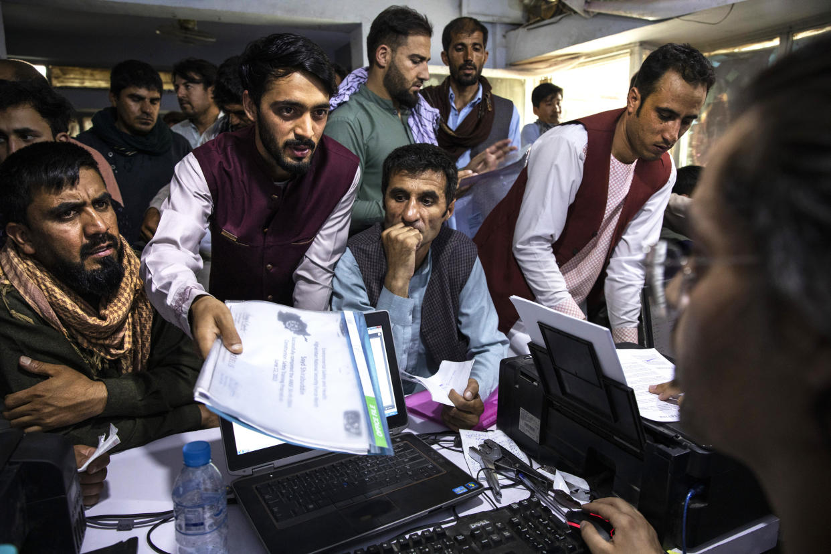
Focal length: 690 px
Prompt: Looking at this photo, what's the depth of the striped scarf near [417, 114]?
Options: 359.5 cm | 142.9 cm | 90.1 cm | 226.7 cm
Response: 226.7 cm

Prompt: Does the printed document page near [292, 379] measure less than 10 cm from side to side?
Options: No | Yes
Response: No

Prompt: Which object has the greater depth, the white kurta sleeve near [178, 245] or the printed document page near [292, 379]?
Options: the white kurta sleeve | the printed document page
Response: the white kurta sleeve

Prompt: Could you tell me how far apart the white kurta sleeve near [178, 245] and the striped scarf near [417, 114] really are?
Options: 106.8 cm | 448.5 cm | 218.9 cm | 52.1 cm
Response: 106.8 cm

